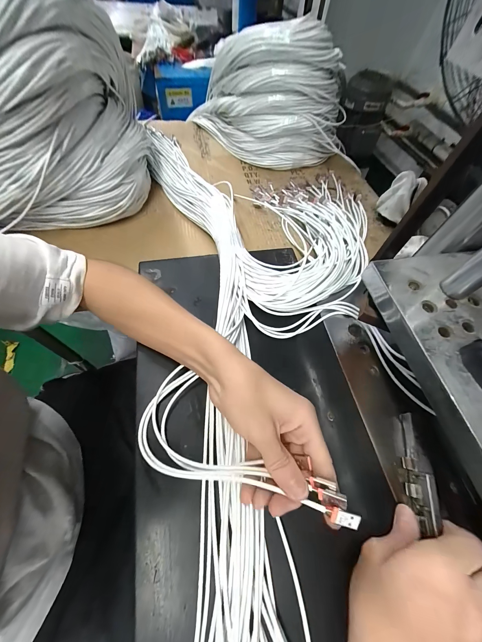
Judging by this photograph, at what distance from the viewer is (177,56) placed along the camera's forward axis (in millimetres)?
944

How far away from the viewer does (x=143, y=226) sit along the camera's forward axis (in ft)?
1.586

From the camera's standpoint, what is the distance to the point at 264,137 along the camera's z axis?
1.774 ft

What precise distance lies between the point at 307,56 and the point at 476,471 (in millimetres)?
625

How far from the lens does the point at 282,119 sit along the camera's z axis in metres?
0.499

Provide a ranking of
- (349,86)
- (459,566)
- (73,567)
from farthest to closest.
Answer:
(349,86) → (73,567) → (459,566)

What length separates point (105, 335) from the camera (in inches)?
38.62

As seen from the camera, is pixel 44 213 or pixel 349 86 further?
pixel 349 86

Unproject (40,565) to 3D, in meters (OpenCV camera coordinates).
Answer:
(-0.265, 0.323, 0.317)

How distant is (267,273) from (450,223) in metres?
0.216

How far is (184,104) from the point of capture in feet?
2.836

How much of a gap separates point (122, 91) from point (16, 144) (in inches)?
9.41

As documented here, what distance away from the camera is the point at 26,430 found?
0.362 meters

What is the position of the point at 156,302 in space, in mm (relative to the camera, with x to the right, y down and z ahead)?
(-96, -20, 271)

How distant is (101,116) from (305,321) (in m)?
0.479

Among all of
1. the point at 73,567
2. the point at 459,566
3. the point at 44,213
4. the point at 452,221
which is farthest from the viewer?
the point at 44,213

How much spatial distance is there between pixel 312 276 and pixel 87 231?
0.437m

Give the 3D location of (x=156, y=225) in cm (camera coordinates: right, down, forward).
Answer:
(-17.0, -19.3, 48.4)

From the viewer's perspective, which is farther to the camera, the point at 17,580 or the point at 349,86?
the point at 349,86

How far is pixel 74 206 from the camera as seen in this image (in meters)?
0.425

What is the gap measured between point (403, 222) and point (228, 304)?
10.67 inches

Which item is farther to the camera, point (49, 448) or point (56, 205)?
point (56, 205)

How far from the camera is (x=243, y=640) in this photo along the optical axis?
182 millimetres
